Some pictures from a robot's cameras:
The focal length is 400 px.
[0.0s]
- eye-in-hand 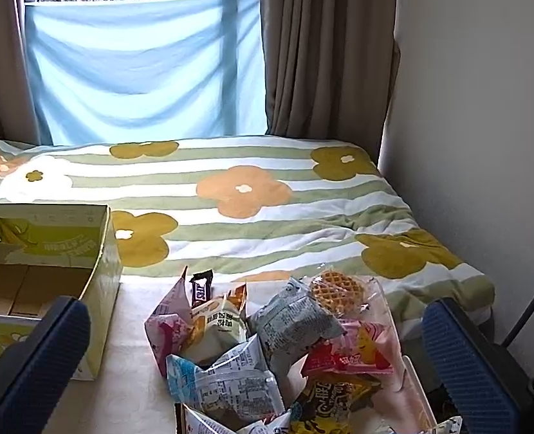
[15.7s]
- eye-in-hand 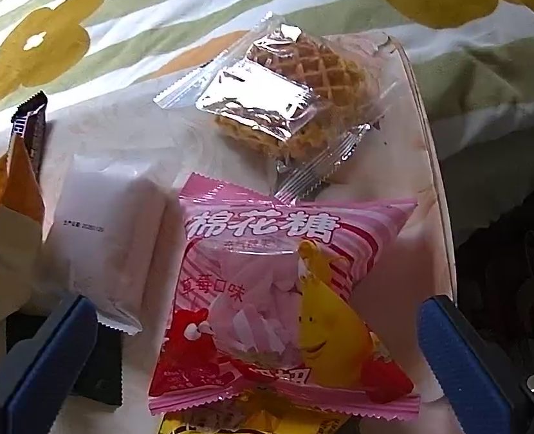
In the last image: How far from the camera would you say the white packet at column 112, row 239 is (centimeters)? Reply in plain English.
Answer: The camera is 18.6 centimeters from the white packet at column 112, row 239.
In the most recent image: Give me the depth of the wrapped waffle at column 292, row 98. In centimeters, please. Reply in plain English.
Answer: 20.1 centimeters, roughly.
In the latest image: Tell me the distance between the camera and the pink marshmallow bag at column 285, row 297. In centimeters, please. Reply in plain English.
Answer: The depth is 13.0 centimeters.
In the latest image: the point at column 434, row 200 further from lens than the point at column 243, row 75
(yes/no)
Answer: No.
